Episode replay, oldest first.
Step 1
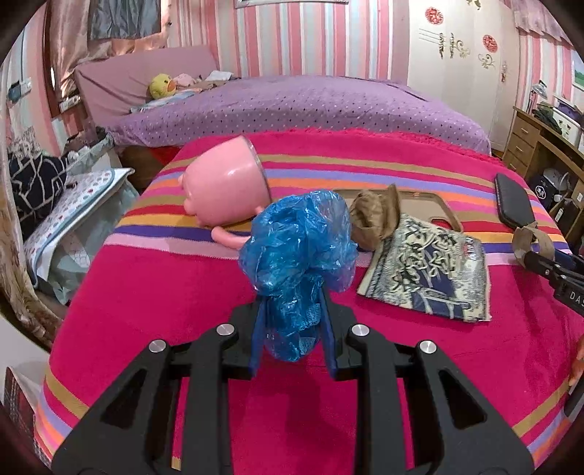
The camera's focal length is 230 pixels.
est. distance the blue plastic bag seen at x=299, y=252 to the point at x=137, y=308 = 0.145 m
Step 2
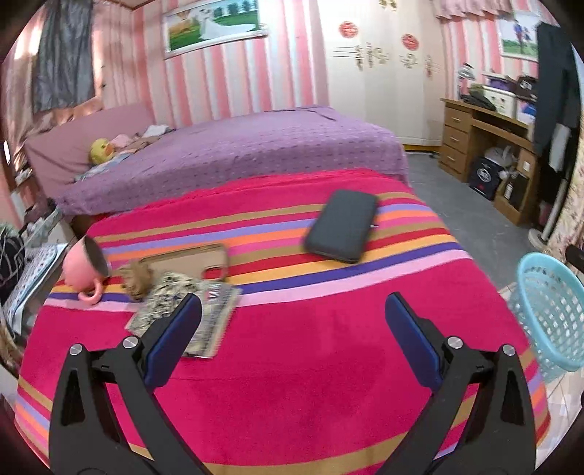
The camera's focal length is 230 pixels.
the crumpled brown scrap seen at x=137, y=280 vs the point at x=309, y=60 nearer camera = the crumpled brown scrap seen at x=137, y=280
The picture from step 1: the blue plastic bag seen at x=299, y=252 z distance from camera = 0.107 m
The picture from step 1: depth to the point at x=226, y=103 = 0.882 m
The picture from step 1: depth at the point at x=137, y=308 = 0.146 m
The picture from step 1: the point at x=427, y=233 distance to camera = 0.180 m
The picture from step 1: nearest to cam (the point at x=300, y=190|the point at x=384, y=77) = the point at x=300, y=190
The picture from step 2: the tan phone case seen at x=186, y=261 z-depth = 0.292 m
